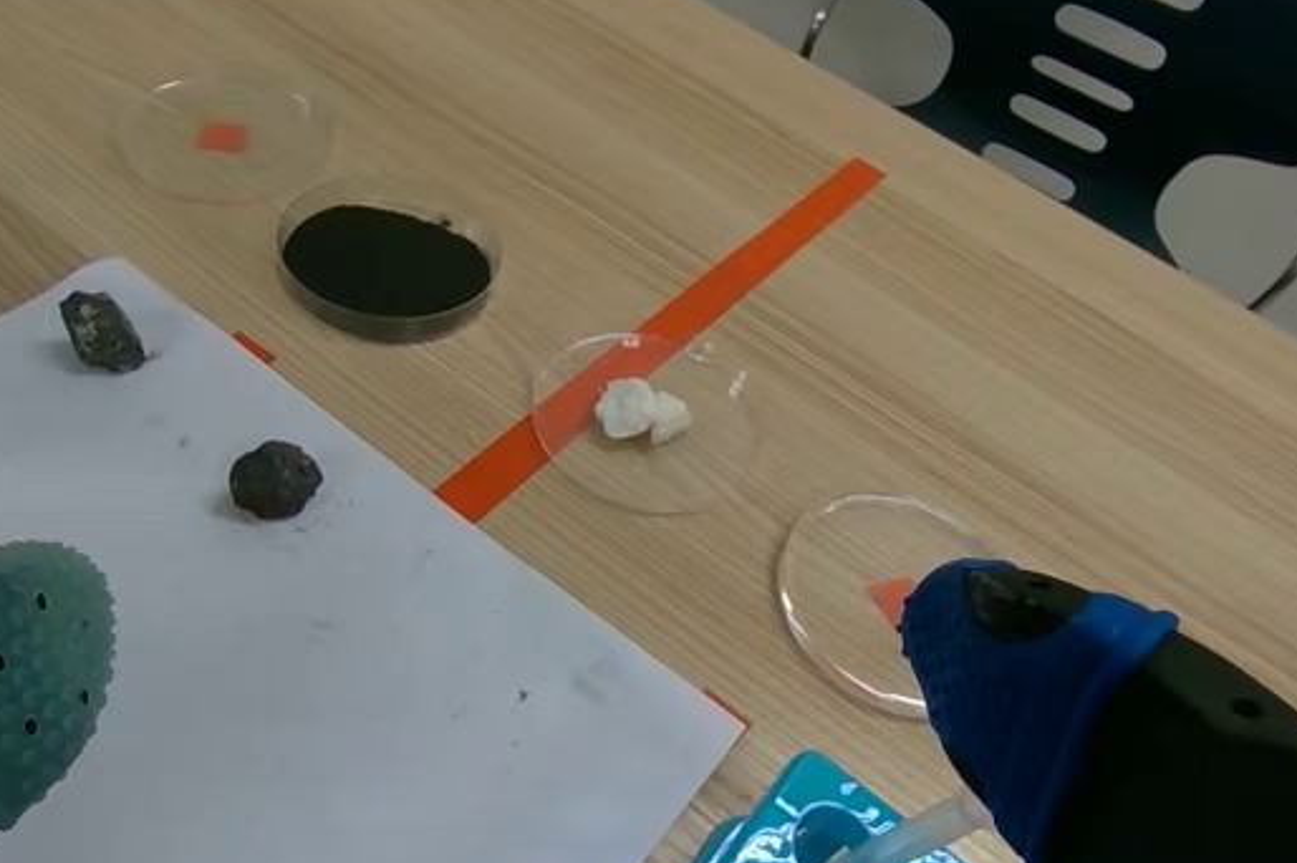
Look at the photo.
The small stone at pixel x=276, y=478 measures 0.026 m across.
Seen from the camera, the small stone at pixel x=276, y=478 lies at a depth of 0.310 m.
